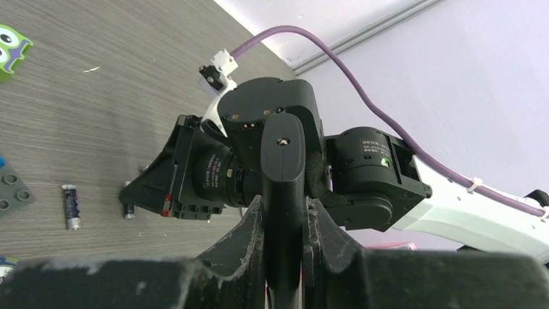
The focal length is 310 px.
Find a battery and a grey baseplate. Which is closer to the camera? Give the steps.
Battery: pixel (72, 205), depth: about 28.8 cm
Grey baseplate: pixel (9, 196), depth: about 24.9 cm
Compare the depths: 24.9 < 28.8
Closer to the camera: grey baseplate
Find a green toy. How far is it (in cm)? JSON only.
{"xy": [9, 44], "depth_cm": 28.0}
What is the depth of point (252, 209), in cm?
12.5
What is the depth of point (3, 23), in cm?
30.0
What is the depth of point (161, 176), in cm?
31.3
